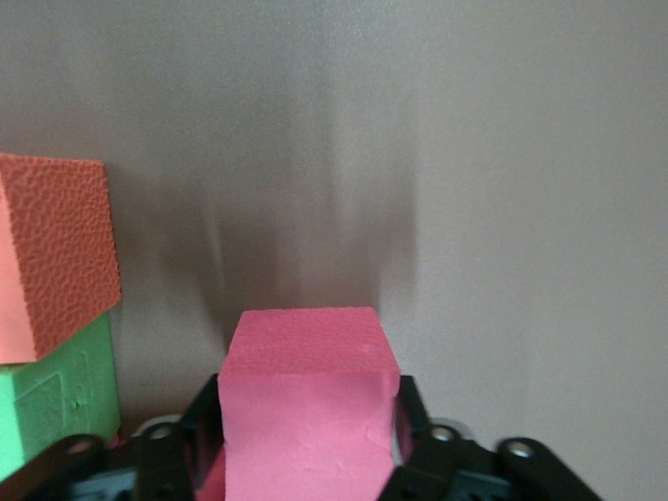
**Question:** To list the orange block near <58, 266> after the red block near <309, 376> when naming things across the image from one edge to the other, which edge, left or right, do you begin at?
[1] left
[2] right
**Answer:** [2] right

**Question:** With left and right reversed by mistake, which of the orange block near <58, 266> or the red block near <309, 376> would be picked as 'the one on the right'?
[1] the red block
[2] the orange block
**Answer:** [2] the orange block

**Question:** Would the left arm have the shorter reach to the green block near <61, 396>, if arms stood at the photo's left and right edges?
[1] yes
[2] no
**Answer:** [1] yes

